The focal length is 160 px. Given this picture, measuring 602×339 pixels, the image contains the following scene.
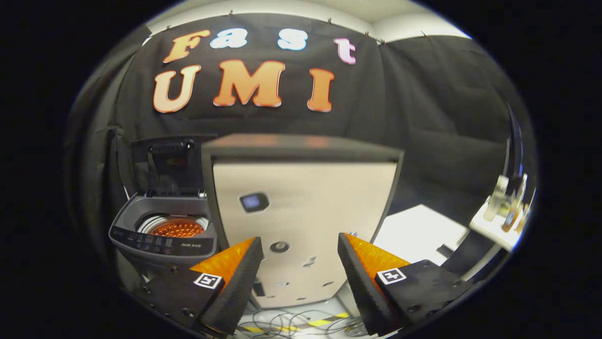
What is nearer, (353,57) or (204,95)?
(204,95)

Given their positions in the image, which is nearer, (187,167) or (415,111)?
(187,167)

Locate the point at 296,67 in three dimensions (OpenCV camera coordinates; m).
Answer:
(-0.023, -0.695, 0.780)

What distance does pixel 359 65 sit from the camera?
2.935 ft

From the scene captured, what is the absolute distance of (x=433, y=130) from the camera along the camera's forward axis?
2.519 feet

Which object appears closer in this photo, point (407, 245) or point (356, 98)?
point (407, 245)

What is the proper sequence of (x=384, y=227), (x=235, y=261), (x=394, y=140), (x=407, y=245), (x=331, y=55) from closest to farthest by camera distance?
1. (x=235, y=261)
2. (x=407, y=245)
3. (x=384, y=227)
4. (x=331, y=55)
5. (x=394, y=140)

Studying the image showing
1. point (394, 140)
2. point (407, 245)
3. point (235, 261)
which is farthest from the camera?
point (394, 140)

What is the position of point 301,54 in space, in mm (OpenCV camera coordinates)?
(8, -825, 761)

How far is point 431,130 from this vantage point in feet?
2.57

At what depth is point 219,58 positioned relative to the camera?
605mm

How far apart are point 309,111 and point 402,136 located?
73.3 centimetres

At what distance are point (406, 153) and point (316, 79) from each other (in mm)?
851

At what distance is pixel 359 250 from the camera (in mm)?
111

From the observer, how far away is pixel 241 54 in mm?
645

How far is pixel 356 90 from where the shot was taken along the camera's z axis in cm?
94.2

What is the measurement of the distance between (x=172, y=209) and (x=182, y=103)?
62.1cm

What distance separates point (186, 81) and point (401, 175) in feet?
5.18

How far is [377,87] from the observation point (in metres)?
0.98

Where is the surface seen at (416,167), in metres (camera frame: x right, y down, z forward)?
(0.815, -0.013, 0.925)

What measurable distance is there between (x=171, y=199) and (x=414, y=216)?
1039 mm

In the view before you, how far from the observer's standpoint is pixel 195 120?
68.2 centimetres

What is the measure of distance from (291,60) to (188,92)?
63.4cm
